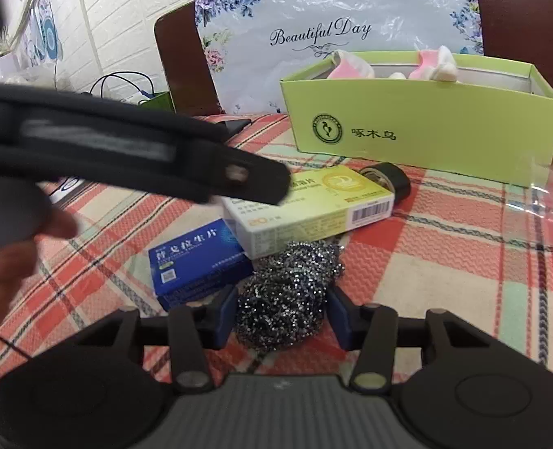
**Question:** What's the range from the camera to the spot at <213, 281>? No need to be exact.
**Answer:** 20 cm

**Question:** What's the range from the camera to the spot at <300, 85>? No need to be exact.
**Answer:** 29 cm

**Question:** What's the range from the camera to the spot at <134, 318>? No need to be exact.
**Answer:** 8 cm

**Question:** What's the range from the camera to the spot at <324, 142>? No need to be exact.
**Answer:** 32 cm

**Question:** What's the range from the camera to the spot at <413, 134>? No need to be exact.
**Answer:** 25 cm

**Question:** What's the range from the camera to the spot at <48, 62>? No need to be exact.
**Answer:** 96 cm

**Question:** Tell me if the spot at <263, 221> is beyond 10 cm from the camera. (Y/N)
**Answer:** Y

